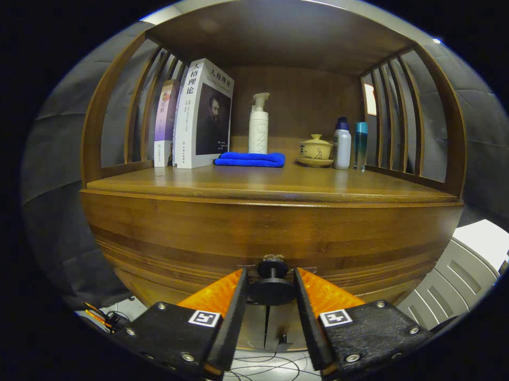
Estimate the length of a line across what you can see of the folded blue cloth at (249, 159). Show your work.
True size ~ 13.9 cm
Edge pixels: (215, 159), (285, 160)
Apparent size = sqrt((285 - 215)**2 + (160 - 159)**2) = 70 px
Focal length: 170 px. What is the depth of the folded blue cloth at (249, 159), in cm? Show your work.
Distance from the camera = focal length * true size / apparent size = 170 * 13.9 / 70 = 33.8 cm
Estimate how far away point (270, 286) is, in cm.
11.3
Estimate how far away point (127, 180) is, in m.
0.167
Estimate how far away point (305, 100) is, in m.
0.422
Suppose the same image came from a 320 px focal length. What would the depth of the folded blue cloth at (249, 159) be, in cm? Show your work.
Distance from the camera = focal length * true size / apparent size = 320 * 13.9 / 70 = 63.5 cm
